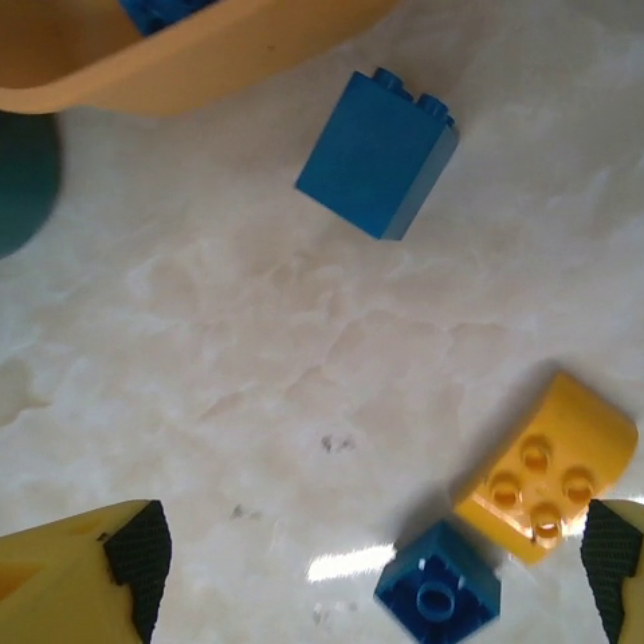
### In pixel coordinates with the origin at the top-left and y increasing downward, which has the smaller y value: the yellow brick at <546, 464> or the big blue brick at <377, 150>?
The big blue brick.

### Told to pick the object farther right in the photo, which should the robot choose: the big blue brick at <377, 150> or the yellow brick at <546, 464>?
The yellow brick.

